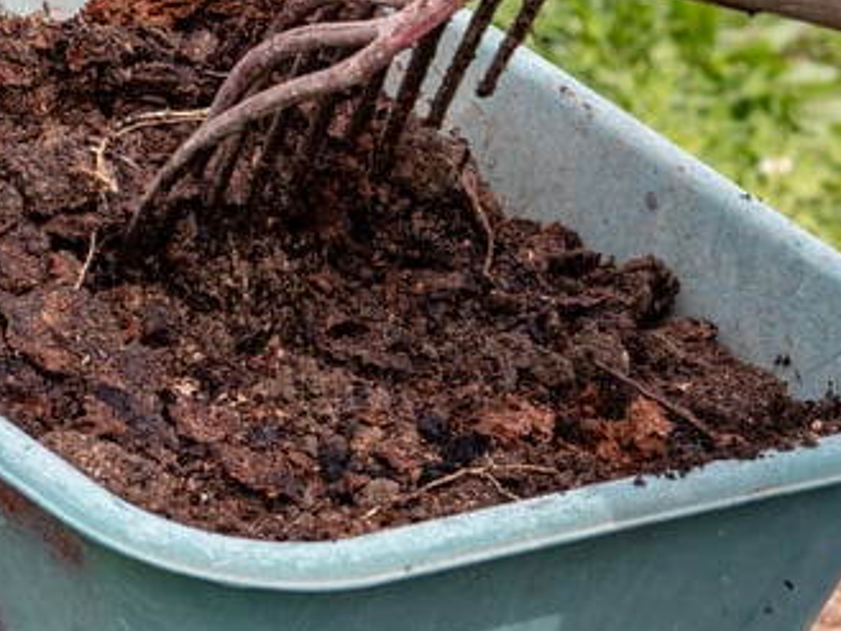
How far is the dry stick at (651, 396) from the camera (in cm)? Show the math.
Edges: (597, 360), (723, 447)
Real size ~ 13.8 cm
Size in pixels = sqrt((723 - 597)**2 + (447 - 360)**2) = 153 px
Focal length ~ 2220 px
Depth = focal length * real size / size in pixels = 2220 * 13.8 / 153 = 200.2 cm
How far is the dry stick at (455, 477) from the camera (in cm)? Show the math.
Edges: (359, 519), (557, 470)
Real size ~ 17.5 cm
Size in pixels = sqrt((557 - 359)**2 + (519 - 470)**2) = 204 px
Depth = focal length * real size / size in pixels = 2220 * 17.5 / 204 = 190.4 cm
